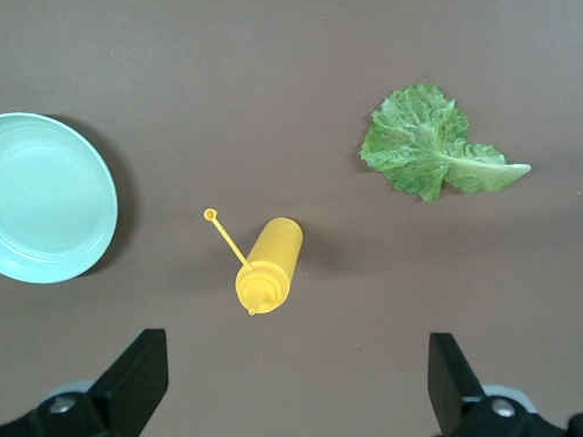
Q1. Estimate the distance between the fingertips and the green lettuce leaf at (414, 143).
A1. Approx. 0.350 m

Q2. Operator question: is the yellow squeeze bottle at (267, 269) to the gripper's left in this view?
A2. Yes

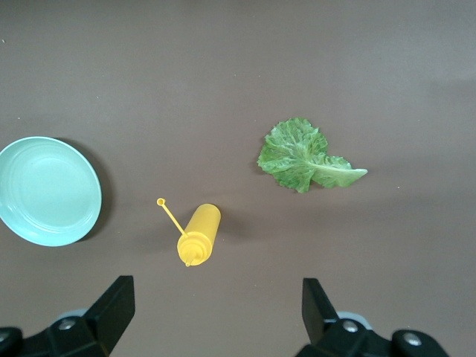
Q3. Estimate the distance between the fingertips and the yellow squeeze bottle at (197, 238).
A3. Approx. 0.224 m

Q4. Operator question: is the green lettuce leaf at (293, 155) to the gripper's left in this view?
A4. No

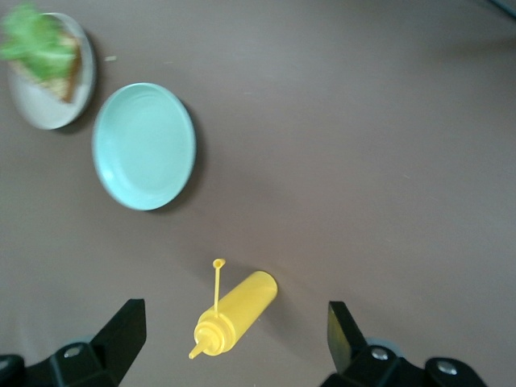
Q5. Estimate the distance between the fingertips and the bottle at (224, 322).
A5. Approx. 0.181 m

Q6. Operator question: is the plate at (143, 135) to the gripper's left in this view?
A6. Yes

